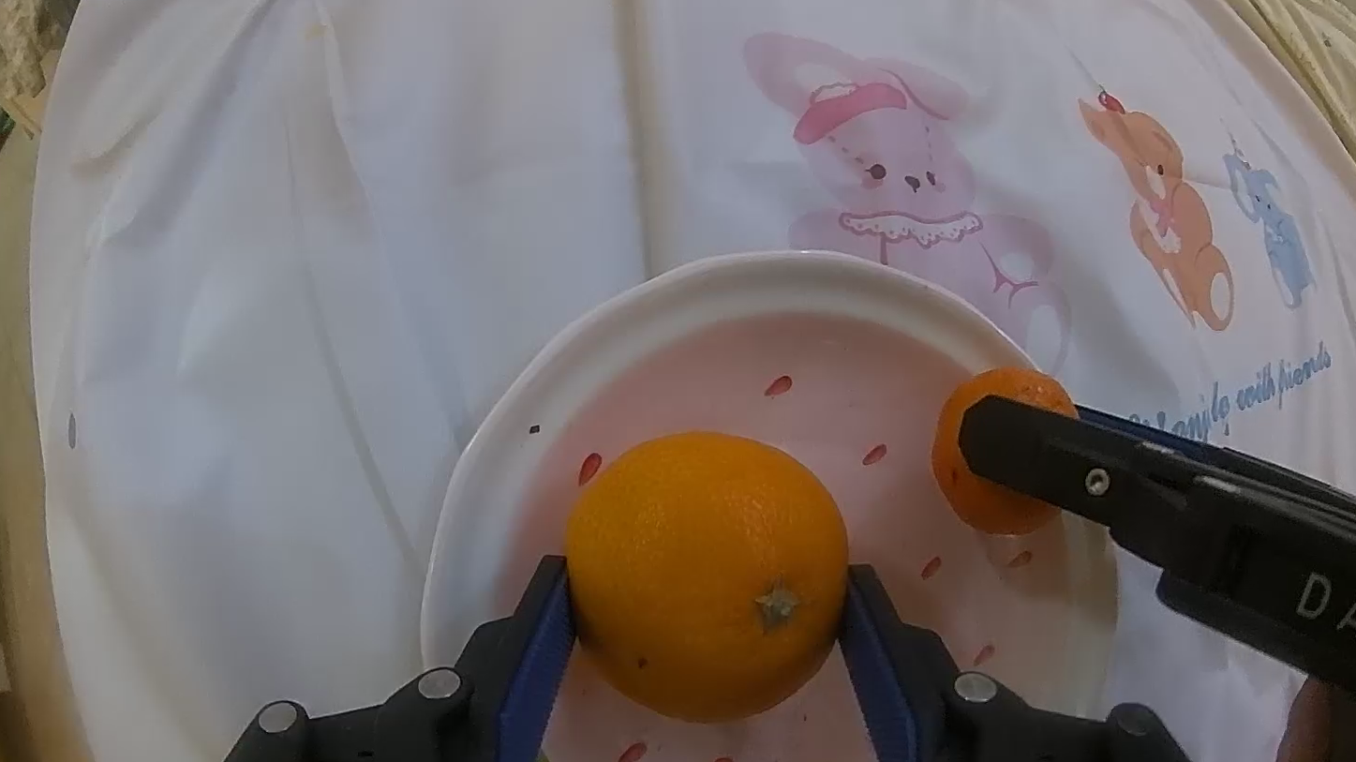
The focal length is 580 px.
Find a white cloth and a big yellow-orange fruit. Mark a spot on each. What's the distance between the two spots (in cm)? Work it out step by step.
White cloth: pixel (386, 99), depth: about 14.6 cm
Big yellow-orange fruit: pixel (704, 547), depth: about 9.8 cm
Gap in the image plane: about 16.6 cm
Depth gap = 14.6 - 9.8 = 4.8 cm
Distance = sqrt(gap in the image plane^2 + depth gap^2) = sqrt(16.6^2 + 4.8^2) = 17.3 cm
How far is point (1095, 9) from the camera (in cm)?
23.9
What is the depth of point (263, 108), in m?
0.133
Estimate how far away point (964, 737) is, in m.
0.066
